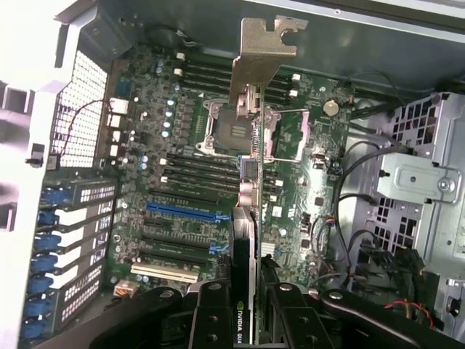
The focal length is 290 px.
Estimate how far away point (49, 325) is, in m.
0.27
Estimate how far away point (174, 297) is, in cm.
9.6
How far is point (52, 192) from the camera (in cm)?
25.3
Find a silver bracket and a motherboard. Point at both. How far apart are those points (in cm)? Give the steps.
Silver bracket: at (410, 178), depth: about 29.9 cm
Motherboard: at (184, 139), depth: about 36.9 cm
Difference in the image plane: about 25.4 cm
Depth difference = 36.9 - 29.9 = 7.0 cm
Distance = sqrt(difference in the image plane^2 + depth difference^2) = sqrt(25.4^2 + 7.0^2) = 26.3 cm
